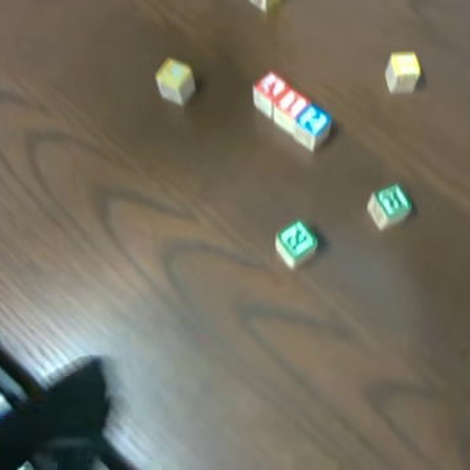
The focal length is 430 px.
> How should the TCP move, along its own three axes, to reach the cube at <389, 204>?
Right 9.2 cm; down 7.6 cm; forward 31.9 cm.
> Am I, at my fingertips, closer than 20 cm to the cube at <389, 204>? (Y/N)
N.
